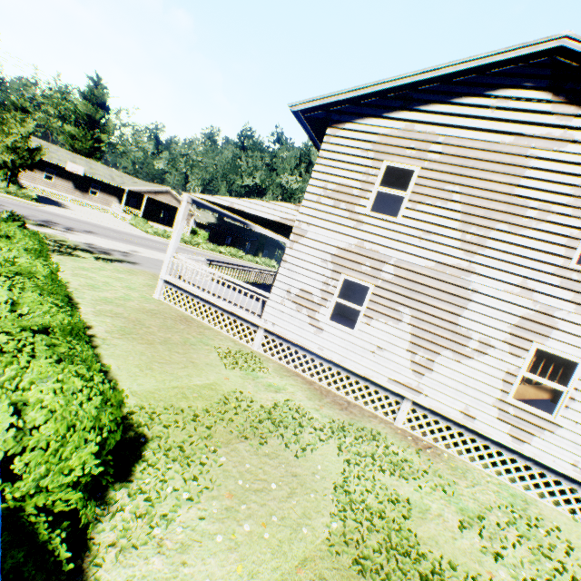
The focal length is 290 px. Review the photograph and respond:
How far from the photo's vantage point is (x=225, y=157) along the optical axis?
47.4 meters

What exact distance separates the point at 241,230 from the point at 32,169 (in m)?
41.2

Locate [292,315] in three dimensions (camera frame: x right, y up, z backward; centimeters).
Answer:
(7, -82, -955)

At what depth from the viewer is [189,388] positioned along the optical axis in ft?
21.3

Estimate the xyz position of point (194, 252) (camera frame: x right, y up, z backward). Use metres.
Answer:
(-11.05, 4.35, -33.53)

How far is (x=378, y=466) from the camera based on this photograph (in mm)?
6051

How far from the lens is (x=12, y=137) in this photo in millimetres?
24688

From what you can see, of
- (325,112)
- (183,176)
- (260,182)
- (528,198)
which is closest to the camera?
(528,198)

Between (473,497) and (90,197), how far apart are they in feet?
165

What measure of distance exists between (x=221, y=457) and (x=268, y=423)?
1.53 meters

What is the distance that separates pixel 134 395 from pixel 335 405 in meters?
5.09

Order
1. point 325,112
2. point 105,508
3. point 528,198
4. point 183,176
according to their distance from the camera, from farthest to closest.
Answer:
1. point 183,176
2. point 325,112
3. point 528,198
4. point 105,508

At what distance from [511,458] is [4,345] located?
39.2 ft

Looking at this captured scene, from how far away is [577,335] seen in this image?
6699mm

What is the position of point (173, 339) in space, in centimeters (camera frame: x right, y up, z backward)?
(-350, -146, -871)

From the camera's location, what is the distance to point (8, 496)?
2150 millimetres

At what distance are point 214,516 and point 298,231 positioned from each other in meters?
7.67

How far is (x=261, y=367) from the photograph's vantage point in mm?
8922

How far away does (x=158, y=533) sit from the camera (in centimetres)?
338

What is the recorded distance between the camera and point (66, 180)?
38594 mm

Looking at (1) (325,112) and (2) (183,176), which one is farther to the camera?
(2) (183,176)

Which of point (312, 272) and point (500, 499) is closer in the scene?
point (500, 499)

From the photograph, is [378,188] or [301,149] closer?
[378,188]
